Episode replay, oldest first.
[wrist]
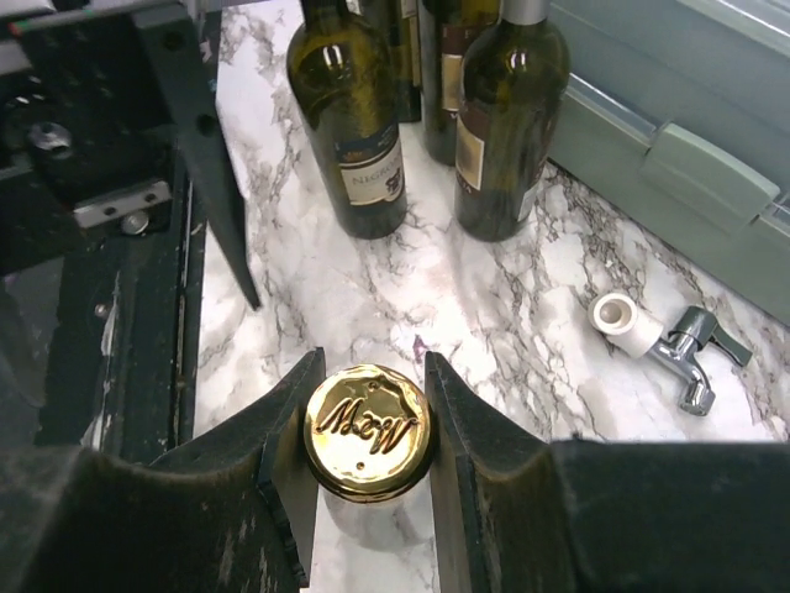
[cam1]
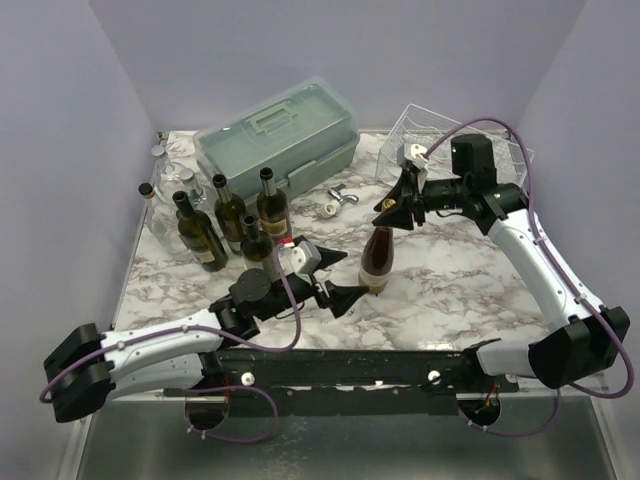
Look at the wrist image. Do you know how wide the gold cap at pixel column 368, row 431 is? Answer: Approx. 1.1 inches
